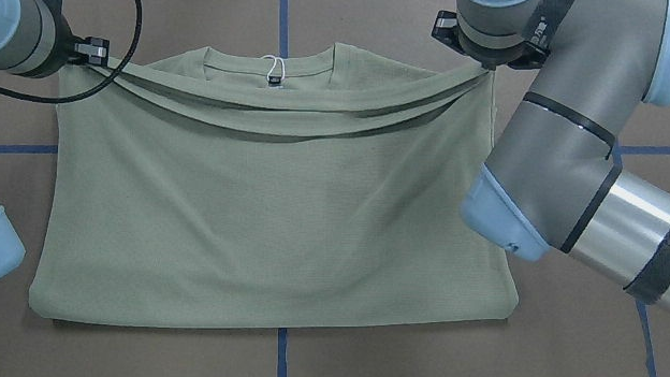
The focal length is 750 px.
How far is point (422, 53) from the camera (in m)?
0.95
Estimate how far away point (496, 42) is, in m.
0.65
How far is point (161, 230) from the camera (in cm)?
83.3
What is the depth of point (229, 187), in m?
0.87
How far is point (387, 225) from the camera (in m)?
0.85
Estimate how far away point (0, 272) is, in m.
0.58
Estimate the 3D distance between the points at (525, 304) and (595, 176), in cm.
31.0
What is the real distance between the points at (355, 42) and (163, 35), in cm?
24.4
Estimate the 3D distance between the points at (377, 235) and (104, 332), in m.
0.32
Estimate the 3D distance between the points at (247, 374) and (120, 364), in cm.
13.7
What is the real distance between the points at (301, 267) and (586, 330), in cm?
32.1
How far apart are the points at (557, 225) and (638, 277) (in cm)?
6.6
